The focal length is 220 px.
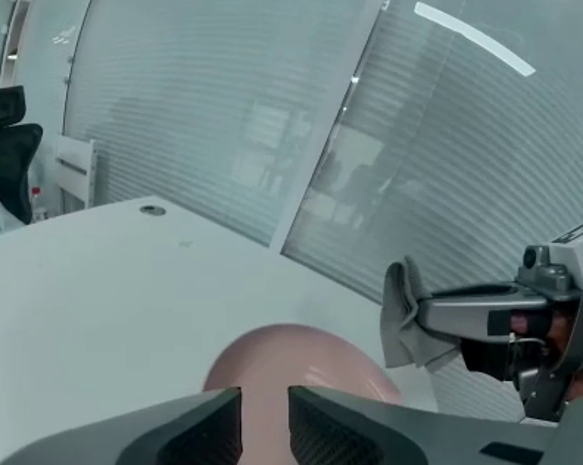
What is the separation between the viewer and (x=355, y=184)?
1.547 ft

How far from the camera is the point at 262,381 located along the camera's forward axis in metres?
0.20

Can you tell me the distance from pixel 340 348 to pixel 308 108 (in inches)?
17.97

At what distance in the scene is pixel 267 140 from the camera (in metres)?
0.50

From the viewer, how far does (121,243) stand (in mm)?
336

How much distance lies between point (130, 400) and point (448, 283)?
1.989ft

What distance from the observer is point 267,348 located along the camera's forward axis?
0.24 m

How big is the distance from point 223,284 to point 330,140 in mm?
357

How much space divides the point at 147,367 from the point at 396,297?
0.846 ft

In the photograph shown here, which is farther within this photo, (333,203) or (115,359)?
(333,203)

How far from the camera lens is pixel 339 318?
1.298 feet

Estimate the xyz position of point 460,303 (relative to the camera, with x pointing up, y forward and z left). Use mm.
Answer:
(-49, 148, -133)

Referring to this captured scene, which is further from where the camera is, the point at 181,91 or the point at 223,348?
the point at 181,91

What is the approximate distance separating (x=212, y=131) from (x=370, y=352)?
23.17 inches

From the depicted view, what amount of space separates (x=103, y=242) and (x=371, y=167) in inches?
20.91

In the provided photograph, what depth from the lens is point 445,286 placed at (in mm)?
460

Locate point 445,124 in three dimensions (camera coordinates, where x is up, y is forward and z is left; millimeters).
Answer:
(224, 400, -303)

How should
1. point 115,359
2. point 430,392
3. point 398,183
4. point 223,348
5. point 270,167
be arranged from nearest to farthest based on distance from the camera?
1. point 115,359
2. point 223,348
3. point 430,392
4. point 398,183
5. point 270,167

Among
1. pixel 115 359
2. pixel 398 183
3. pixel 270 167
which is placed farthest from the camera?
pixel 270 167

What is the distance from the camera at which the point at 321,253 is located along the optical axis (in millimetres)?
523

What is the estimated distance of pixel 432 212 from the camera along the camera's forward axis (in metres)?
0.44

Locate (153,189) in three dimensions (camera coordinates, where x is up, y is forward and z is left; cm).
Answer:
(14.7, 60.4, 40.6)

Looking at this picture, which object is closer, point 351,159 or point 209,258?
point 209,258
